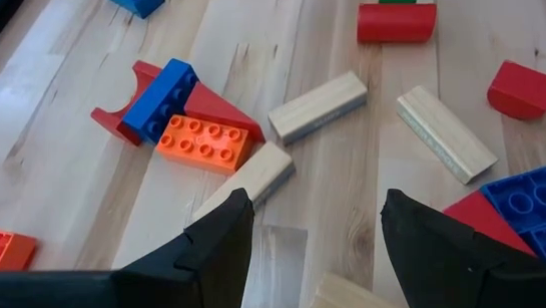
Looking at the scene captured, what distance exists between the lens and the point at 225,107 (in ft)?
0.78

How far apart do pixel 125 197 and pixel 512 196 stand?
0.26 metres

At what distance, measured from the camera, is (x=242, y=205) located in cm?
9.3

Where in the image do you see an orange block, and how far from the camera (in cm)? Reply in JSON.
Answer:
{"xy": [203, 142], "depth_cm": 23.9}

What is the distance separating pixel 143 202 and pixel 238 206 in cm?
18.0

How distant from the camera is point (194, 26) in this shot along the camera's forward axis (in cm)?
32.4

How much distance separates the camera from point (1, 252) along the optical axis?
0.22 metres

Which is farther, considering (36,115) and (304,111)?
(36,115)

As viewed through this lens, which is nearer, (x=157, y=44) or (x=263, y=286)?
(x=263, y=286)

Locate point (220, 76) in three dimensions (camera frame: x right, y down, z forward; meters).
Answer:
(-0.046, -0.069, 0.290)

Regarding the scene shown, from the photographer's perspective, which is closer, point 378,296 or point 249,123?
point 378,296

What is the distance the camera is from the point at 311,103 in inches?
9.62

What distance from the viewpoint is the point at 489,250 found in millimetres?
63

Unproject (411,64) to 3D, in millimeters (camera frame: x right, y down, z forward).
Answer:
(115, -74, 264)

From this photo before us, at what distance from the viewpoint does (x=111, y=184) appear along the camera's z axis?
25.9cm

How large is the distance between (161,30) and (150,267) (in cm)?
31.8

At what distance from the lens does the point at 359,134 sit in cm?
24.4

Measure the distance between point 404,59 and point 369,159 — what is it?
0.323 ft
